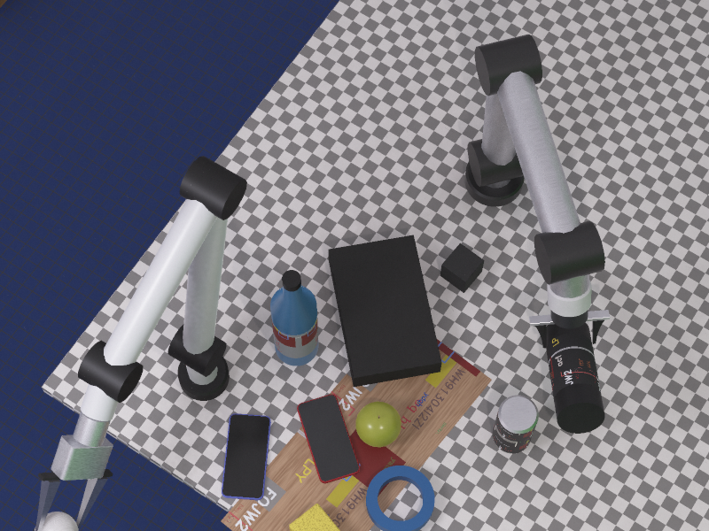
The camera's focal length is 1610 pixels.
Straight-line distance, the bottle at (574, 379) to the phone at (245, 457): 0.57 m.
Comparing the spot at pixel (221, 28) and the bottle at (574, 379), the smaller distance from the camera belongs to the bottle at (574, 379).
In this image, the depth of the cube at (462, 267) is roughly 2.79 m.
The camera is separated from the spot at pixel (325, 353) by 2.78 m.
In this image, the depth of the phone at (245, 457) is roughly 2.70 m.
Straight-line distance, the cube at (462, 267) to the spot at pixel (417, 523): 0.45 m.
The 3D distance between the spot at pixel (170, 203) and the spot at pixel (221, 28) comes to 0.50 m.
